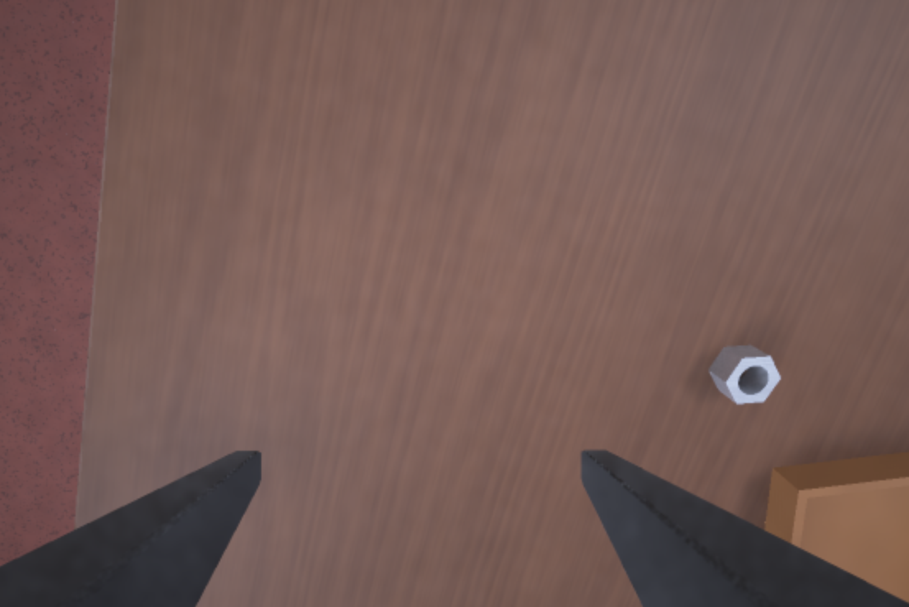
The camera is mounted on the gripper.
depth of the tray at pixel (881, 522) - 20 centimeters
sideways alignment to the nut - Right: 13 centimeters
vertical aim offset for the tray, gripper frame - Down: 7 centimeters
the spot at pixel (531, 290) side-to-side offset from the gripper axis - Right: 4 centimeters
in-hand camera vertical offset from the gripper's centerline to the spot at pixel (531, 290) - Up: 4 centimeters
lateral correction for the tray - Right
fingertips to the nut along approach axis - 6 centimeters
